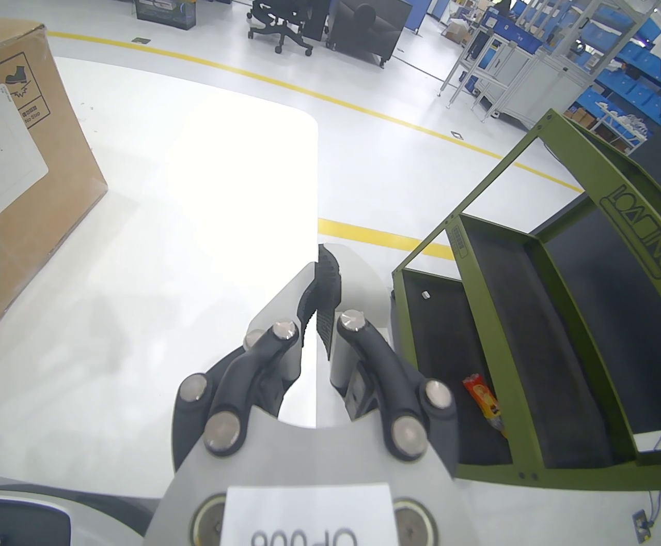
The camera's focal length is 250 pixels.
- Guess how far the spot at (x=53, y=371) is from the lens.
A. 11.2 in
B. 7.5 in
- B.
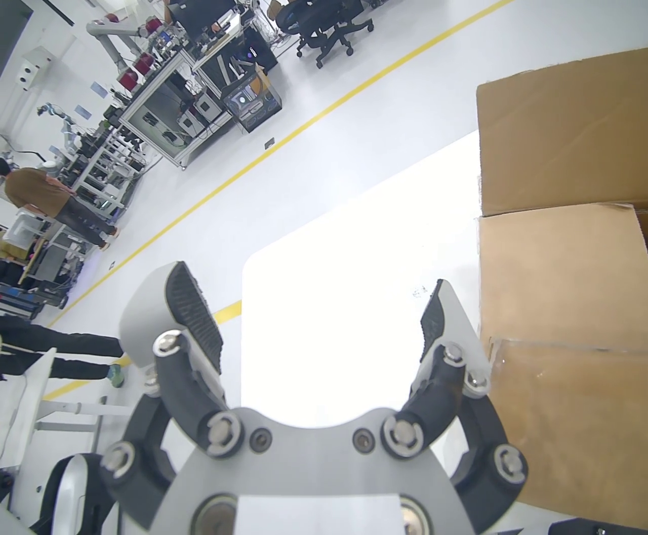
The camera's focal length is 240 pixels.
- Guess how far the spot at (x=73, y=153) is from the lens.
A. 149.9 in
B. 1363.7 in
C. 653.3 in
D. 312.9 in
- A.
